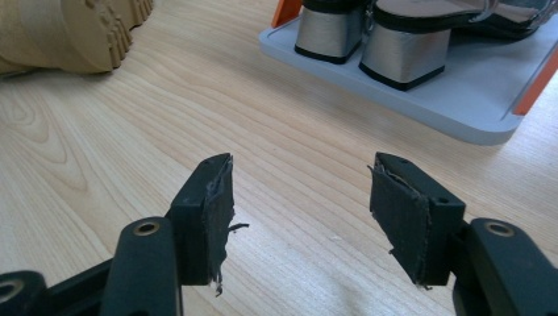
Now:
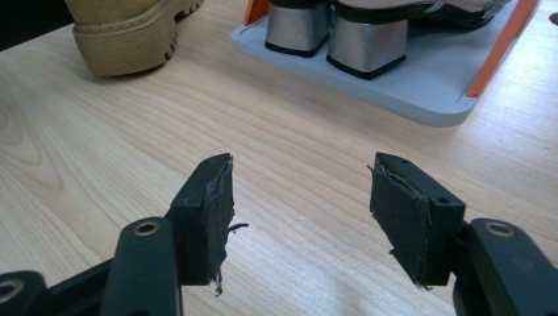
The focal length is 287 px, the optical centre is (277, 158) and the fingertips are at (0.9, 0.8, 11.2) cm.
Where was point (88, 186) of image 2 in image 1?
[113, 189]
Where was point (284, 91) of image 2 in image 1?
[314, 98]
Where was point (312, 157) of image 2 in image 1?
[344, 170]
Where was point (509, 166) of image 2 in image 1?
out of view
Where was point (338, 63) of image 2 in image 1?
[372, 72]
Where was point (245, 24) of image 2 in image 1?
[273, 26]
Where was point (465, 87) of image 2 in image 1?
[510, 104]
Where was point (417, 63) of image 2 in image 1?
[457, 75]
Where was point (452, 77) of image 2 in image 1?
[495, 92]
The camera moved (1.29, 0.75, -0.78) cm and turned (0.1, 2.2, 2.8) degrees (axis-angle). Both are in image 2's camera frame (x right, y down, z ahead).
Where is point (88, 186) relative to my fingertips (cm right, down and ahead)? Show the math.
Match in image 1: (113, 189)
Lens distortion: small
Without the rotation = (113, 189) rotated by (-0.1, -2.2, -2.8) degrees = (100, 199)
Shift in y = 199 - 186 = 13 px
Pixels from centre = 199 - 158 = 41 px
Depth = (focal length * move down - pixels from centre * move ahead) / shift = (287 * 0.75 - 41 * (-0.78)) / 13 = (215.25 - (-31.98)) / 13 = 247.23 / 13 = 19.0 cm
Right of the camera = (x - centre x) * depth / focal length = (88 - 277) * 19.0 / 287 = -12.5 cm
Down from the camera = (y - centre y) * depth / focal length = (186 - 158) * 19.0 / 287 = 1.9 cm
From the fingertips = (right, down, depth) - fingertips = (-12.5, 1.9, 19.0) - (0.9, 0.8, 11.2) = (-13.4, 1.1, 7.8) cm
Between the fingers? no
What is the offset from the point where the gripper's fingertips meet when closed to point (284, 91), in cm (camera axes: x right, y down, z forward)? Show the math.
Match in image 1: (314, 98)
Lens distortion: small
Without the rotation = (314, 98) rotated by (-0.1, -2.2, -2.8) degrees = (300, 97)
Shift in x = 300 - 284 = 16 px
Pixels from centre = 300 - 277 = 23 px
Depth = (focal length * move right - pixels from centre * move ahead) / shift = (287 * 1.29 - 23 * (-0.78)) / 16 = (370.23 - (-17.94)) / 16 = 388.17 / 16 = 24.3 cm
Right of the camera = (x - centre x) * depth / focal length = (284 - 277) * 24.3 / 287 = 0.6 cm
Down from the camera = (y - centre y) * depth / focal length = (91 - 158) * 24.3 / 287 = -5.7 cm
From the fingertips = (right, down, depth) - fingertips = (0.6, -5.7, 24.3) - (0.9, 0.8, 11.2) = (-0.3, -6.5, 13.1) cm
Between the fingers? no
